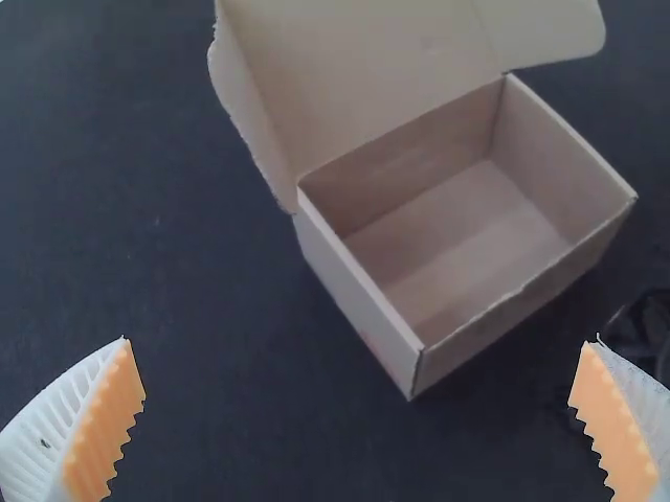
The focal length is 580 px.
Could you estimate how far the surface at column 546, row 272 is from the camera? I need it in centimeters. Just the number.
31
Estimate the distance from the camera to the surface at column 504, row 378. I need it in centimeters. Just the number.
36
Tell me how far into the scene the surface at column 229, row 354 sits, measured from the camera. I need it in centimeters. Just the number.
37
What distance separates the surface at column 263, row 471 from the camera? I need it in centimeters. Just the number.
33
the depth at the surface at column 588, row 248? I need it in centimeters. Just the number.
33
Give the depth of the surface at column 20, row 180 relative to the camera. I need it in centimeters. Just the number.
45
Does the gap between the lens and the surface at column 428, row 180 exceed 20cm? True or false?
True.
